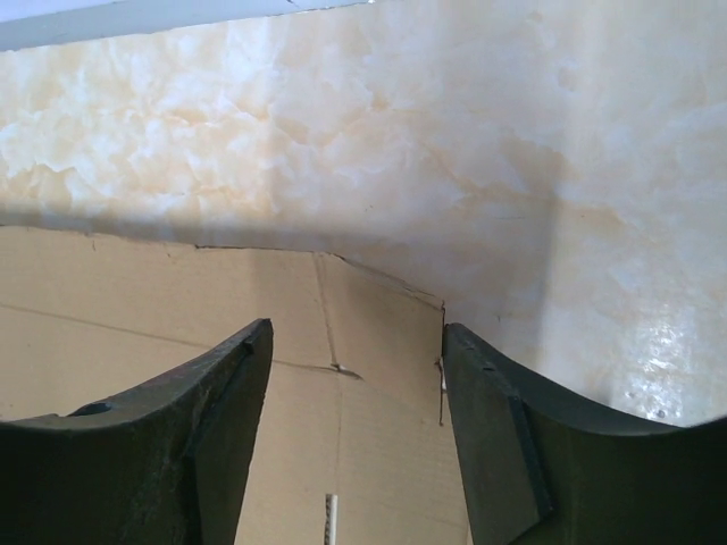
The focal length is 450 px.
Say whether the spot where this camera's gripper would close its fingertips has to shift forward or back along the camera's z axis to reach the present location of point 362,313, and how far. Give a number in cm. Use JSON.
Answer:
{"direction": "forward", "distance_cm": 2.1}

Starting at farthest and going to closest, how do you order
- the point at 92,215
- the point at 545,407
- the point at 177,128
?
the point at 92,215 > the point at 177,128 > the point at 545,407

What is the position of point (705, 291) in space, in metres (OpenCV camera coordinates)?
(0.113, 0.005, 0.145)

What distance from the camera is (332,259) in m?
0.173

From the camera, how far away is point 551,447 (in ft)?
0.221

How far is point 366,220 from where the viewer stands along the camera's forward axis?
0.615 feet

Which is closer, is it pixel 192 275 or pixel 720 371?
pixel 720 371

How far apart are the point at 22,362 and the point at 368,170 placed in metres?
0.267

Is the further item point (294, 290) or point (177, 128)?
point (177, 128)

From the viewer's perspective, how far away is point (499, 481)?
0.091m

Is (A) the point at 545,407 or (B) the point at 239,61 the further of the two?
(B) the point at 239,61

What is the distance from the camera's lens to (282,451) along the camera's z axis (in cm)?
21.7

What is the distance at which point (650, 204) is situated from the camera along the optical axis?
149mm

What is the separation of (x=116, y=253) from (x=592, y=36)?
0.799 feet

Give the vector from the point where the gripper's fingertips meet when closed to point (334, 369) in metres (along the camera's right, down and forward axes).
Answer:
(-0.009, 0.022, 0.052)

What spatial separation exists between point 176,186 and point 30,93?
121 millimetres

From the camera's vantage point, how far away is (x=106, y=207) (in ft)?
0.798

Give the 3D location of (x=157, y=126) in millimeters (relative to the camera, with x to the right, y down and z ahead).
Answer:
(-104, -76, 223)

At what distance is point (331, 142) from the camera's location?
0.189 meters

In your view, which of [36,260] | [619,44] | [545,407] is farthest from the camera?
[36,260]

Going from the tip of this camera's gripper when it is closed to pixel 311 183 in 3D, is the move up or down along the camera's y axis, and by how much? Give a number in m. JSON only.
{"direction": "up", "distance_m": 0.061}

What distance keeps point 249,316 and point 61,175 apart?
148mm

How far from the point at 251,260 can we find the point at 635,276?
0.156 meters

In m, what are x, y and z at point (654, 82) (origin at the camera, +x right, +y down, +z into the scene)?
(0.096, -0.064, 0.144)

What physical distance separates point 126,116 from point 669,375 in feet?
0.885

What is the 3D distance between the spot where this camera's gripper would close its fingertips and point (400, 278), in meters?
0.045

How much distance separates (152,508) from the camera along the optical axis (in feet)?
0.220
